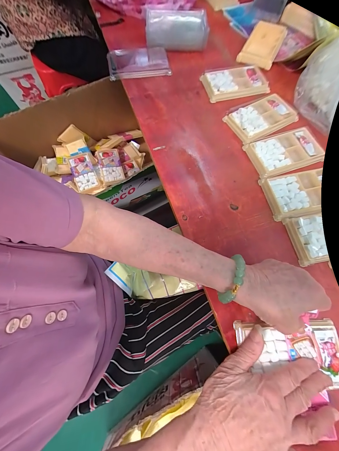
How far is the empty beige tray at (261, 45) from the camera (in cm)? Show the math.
Endpoints: (272, 23), (252, 65)
Actual size ≈ 11.3 cm
Size in pixels = sqrt((272 - 252)^2 + (65 - 23)^2) = 47 px
Focal length ≈ 180 px
Depth = focal length * actual size / size in pixels = 180 * 11.3 / 47 = 43.3 cm
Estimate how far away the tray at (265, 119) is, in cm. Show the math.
Endpoints: (233, 131), (289, 105)
Actual size ≈ 12.6 cm
Size in pixels = sqrt((289 - 233)^2 + (131 - 105)^2) = 62 px
Depth = focal length * actual size / size in pixels = 180 * 12.6 / 62 = 36.6 cm
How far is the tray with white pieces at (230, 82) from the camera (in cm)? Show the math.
Endpoints: (204, 88), (264, 77)
Actual size ≈ 13.6 cm
Size in pixels = sqrt((264 - 204)^2 + (88 - 77)^2) = 61 px
Depth = focal length * actual size / size in pixels = 180 * 13.6 / 61 = 40.1 cm
